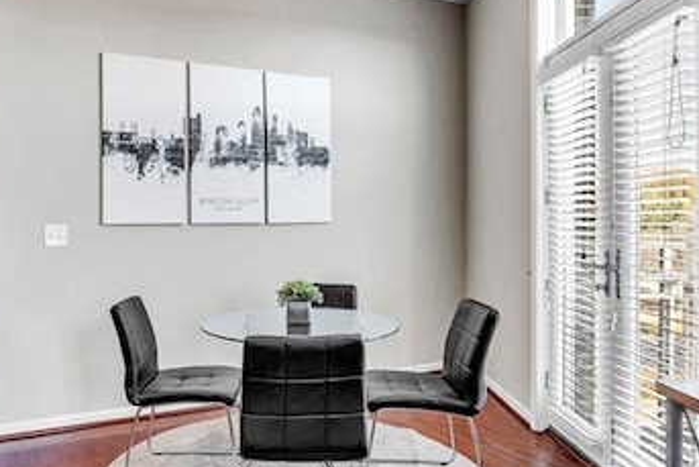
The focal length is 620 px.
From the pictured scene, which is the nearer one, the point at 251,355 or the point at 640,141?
the point at 251,355

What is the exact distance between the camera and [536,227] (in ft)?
11.9

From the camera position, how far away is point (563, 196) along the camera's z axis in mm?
3428

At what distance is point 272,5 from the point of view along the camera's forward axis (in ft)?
13.1

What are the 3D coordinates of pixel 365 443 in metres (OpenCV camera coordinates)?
(0.04, 0.71, 2.14)

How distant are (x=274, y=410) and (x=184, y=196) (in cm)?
190

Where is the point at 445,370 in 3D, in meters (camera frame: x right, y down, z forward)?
(0.43, 0.64, 3.02)

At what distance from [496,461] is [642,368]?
0.88 meters

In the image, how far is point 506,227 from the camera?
13.4ft

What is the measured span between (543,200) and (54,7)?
2924mm

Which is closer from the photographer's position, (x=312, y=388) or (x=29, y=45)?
(x=312, y=388)

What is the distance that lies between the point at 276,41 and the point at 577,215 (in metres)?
2.11

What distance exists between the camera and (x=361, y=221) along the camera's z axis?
14.4 feet

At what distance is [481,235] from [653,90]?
6.53 ft

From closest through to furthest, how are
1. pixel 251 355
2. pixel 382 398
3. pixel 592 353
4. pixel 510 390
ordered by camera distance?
1. pixel 251 355
2. pixel 382 398
3. pixel 592 353
4. pixel 510 390

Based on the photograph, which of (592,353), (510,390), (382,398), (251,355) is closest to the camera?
(251,355)

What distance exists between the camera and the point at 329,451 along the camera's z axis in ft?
6.98

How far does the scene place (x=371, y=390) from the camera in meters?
2.80

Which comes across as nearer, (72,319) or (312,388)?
(312,388)

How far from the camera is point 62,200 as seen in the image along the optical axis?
3.25m

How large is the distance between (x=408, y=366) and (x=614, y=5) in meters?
2.67

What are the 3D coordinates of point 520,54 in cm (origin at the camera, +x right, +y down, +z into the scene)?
(98, -106, 383)

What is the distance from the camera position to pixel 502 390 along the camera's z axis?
4221mm
